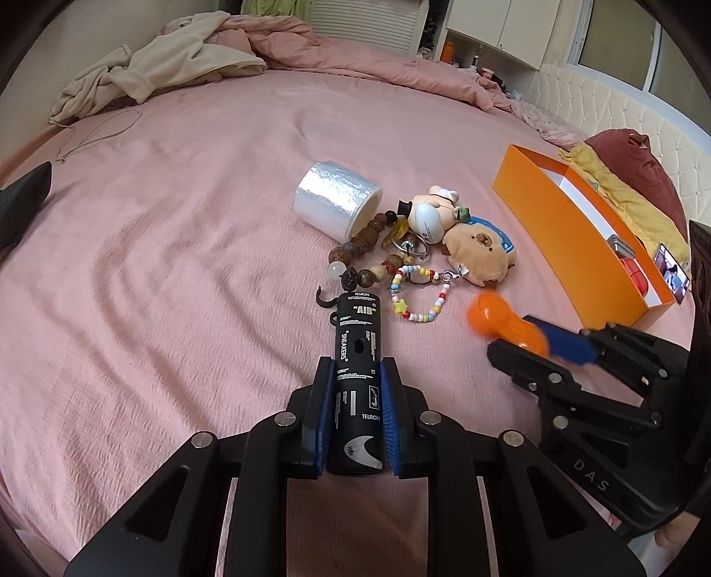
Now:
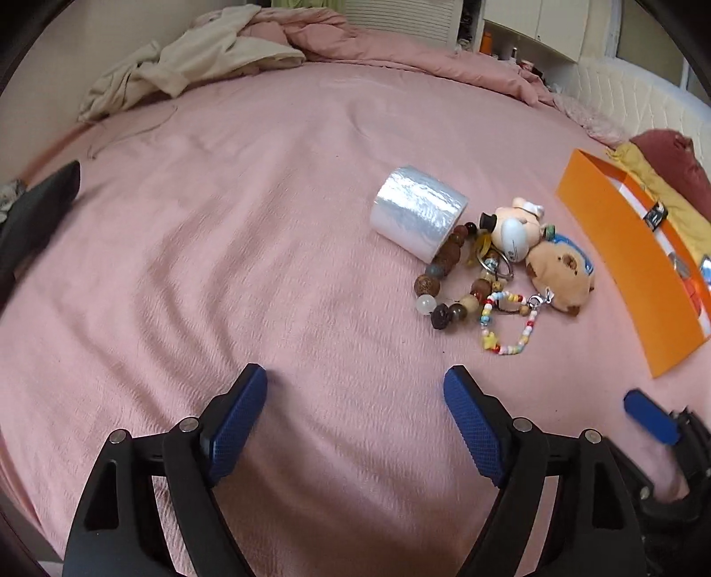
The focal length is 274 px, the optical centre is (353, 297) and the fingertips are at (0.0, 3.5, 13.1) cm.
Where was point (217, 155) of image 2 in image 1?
[174, 159]
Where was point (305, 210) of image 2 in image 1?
[243, 204]
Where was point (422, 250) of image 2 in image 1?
[338, 233]
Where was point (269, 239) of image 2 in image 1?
[211, 227]
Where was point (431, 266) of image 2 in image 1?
[345, 245]
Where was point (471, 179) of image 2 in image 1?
[398, 175]
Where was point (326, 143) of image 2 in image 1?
[270, 147]
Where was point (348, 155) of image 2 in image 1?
[287, 157]
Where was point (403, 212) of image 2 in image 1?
[319, 199]
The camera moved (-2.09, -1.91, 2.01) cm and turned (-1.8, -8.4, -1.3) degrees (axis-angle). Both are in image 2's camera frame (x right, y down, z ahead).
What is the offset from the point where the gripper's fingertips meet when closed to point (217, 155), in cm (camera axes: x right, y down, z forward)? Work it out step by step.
In image 1: (174, 159)
Lens distortion: too large to triangulate
Depth ≈ 21.4 cm
Right of the camera ≈ -13.0 cm
Down from the camera ≈ -13.7 cm
Offset = (right, down, depth) - fingertips = (-13.0, -13.7, 21.4) - (0.0, 3.5, 13.1) = (-13.0, -17.2, 8.3) cm
Between the fingers? no
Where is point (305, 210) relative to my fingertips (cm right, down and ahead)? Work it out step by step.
In image 1: (243, 204)
Lens distortion: too large to triangulate
Depth ≈ 16.7 cm
Right of the camera ≈ -3.0 cm
Down from the camera ≈ -5.6 cm
Offset = (right, down, depth) - fingertips = (-3.0, -5.6, 16.7) - (0.0, 3.5, 13.1) = (-3.0, -9.1, 3.6) cm
Between the fingers? no
